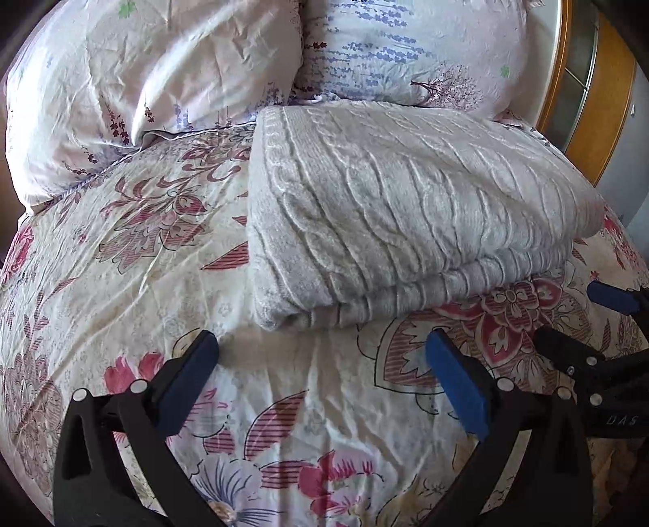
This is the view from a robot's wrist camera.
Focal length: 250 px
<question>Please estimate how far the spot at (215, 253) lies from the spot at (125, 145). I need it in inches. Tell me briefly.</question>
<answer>Best guess: 9.8 in.</answer>
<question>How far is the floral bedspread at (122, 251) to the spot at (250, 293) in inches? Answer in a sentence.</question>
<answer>My estimate is 4.5 in.</answer>
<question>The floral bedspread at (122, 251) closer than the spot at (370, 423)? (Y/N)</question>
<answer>N</answer>
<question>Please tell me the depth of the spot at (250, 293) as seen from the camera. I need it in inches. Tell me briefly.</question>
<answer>4.8 in.</answer>
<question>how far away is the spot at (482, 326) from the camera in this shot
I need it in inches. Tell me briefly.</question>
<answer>About 4.4 in from the camera.</answer>
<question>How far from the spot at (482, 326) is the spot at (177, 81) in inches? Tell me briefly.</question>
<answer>Estimated: 14.0 in.</answer>
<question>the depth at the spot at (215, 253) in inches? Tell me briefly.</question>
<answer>Estimated at 5.4 in.</answer>
